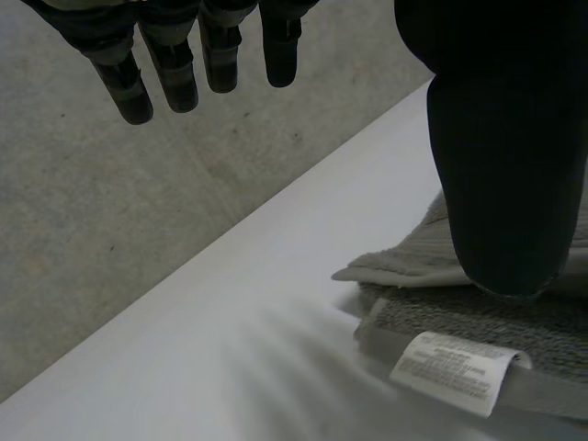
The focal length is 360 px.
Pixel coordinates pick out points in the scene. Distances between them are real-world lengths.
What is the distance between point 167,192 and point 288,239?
0.251 metres

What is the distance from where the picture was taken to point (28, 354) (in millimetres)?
576

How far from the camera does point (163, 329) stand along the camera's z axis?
0.508 m

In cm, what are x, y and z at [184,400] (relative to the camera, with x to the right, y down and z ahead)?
(-11.6, 18.5, 37.5)

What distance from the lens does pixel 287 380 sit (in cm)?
33.7

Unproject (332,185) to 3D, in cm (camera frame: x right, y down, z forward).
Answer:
(6.9, -7.1, 66.7)

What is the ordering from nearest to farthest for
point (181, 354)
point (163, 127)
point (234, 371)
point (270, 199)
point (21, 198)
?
point (234, 371), point (181, 354), point (21, 198), point (163, 127), point (270, 199)

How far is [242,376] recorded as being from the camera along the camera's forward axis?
0.367 m

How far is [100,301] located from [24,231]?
162 millimetres

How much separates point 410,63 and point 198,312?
0.783 meters

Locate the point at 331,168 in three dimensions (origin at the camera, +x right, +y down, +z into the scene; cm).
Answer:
(7.3, -11.1, 73.0)

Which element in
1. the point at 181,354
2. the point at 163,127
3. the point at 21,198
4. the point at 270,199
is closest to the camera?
the point at 181,354

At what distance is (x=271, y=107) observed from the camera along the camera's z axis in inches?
28.95

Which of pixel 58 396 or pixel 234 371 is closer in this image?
pixel 234 371

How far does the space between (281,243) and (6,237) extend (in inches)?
16.66

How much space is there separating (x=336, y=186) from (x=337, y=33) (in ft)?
1.255

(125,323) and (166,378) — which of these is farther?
(125,323)

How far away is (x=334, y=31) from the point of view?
0.788m

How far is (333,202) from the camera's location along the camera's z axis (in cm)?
60.4

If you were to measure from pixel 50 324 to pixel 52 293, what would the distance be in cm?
5.2

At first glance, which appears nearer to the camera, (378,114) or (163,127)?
(163,127)

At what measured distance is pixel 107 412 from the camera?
1.329 feet

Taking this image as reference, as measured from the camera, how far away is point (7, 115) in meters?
0.538
